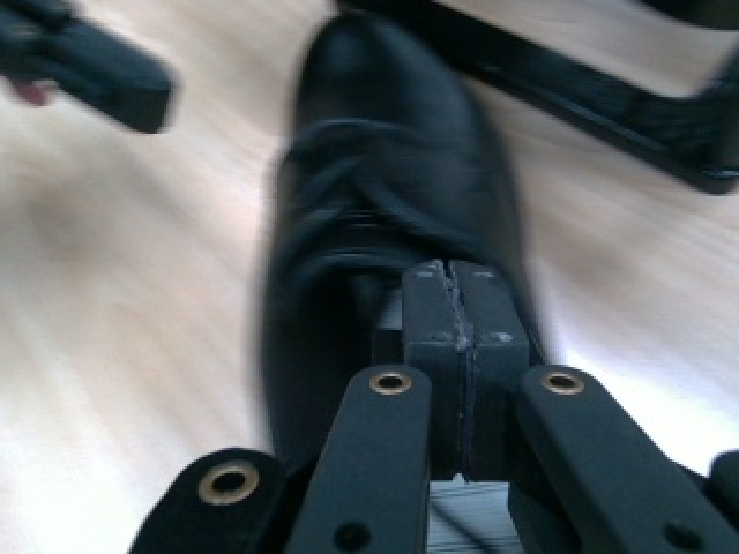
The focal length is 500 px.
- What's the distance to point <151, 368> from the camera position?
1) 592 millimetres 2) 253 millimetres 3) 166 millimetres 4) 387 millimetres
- 2) 253 millimetres
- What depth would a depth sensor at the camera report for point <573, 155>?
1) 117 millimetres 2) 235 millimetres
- 2) 235 millimetres
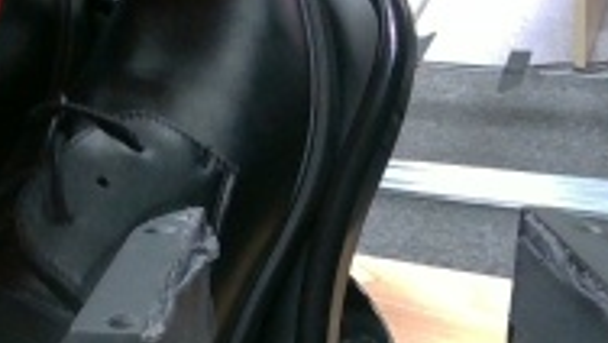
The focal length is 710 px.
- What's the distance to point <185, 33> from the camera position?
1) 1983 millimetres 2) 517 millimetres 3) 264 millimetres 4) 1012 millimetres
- 3) 264 millimetres
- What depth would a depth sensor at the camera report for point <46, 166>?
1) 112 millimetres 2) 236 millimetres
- 2) 236 millimetres
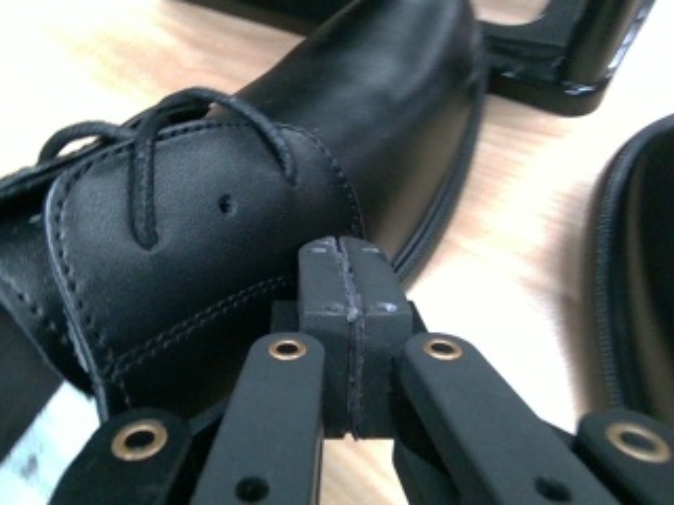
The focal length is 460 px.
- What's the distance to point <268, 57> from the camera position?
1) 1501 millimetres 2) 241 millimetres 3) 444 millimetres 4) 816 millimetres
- 2) 241 millimetres
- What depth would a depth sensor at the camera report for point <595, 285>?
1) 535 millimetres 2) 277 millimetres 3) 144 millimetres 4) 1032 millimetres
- 3) 144 millimetres
